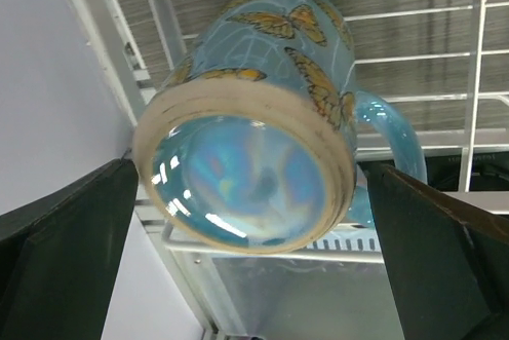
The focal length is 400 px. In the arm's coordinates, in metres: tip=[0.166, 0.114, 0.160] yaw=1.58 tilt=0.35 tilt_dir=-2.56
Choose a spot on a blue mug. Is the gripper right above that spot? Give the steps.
Blue mug: at (244, 144)
Where the gripper would land: (251, 167)
Gap right in the image ≈ -0.001 m
Gap up in the image ≈ 0.016 m
Image right, in the arm's axes = (cos(yaw), sin(yaw)) = (cos(1.58), sin(1.58)) = (-0.009, 1.000)
Image up, in the arm's axes = (-sin(yaw), cos(yaw)) = (-1.000, -0.009)
Move = gap right · image right + gap up · image up = -0.001 · (-0.009, 1.000) + 0.016 · (-1.000, -0.009) = (-0.016, -0.001) m
New position = tip + move = (0.166, 0.114) + (-0.016, -0.001) = (0.150, 0.113) m
Length of the move = √((-0.016)² + (-0.001)²) = 0.016 m
Lined up (within 0.02 m)? 0.016 < 0.02, so yes
